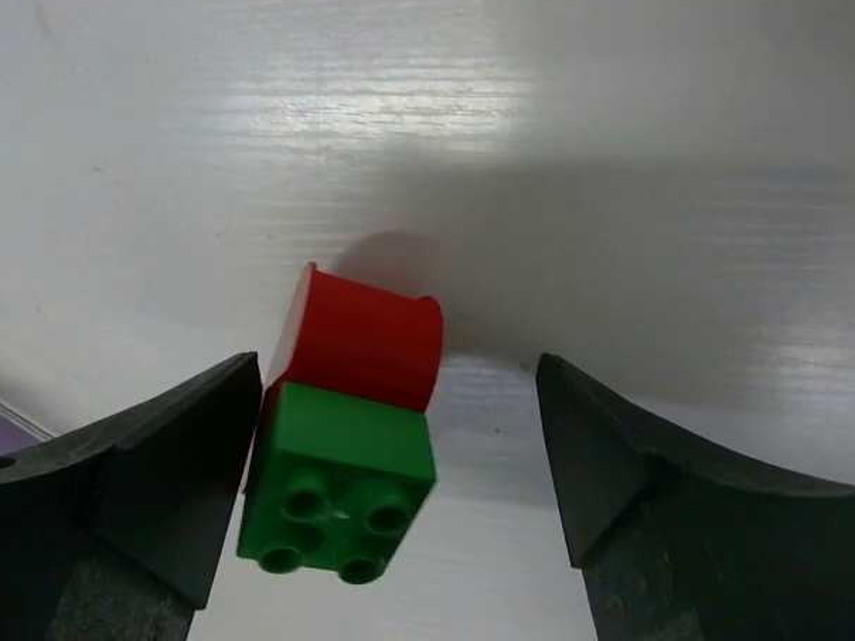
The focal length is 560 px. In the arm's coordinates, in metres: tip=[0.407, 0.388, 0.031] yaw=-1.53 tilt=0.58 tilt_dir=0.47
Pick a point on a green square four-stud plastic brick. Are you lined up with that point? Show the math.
Green square four-stud plastic brick: pixel (341, 478)
Spot straight below the gripper: (396, 368)
Offset right in the image: about 0.006 m, ignoring height (the point only appears left of the landing spot because of the viewpoint)
Offset up in the image: about 0.005 m, ignoring height (the point only appears below the landing spot because of the viewpoint)
Image right, in the arm's axes = (cos(yaw), sin(yaw)) = (cos(-1.53), sin(-1.53)) = (0.041, -0.999)
Image up, in the arm's axes = (-sin(yaw), cos(yaw)) = (0.999, 0.041)
Move = offset right * image right + offset up * image up = 0.006 * (0.041, -0.999) + 0.005 * (0.999, 0.041) = (0.005, -0.006) m
Target = tip + move = (0.407, 0.388) + (0.005, -0.006) = (0.412, 0.382) m
Length of the move = sqrt(0.005^2 + (-0.006)^2) = 0.008 m
Lined up (within 0.02 m)? 0.008 < 0.02, so yes
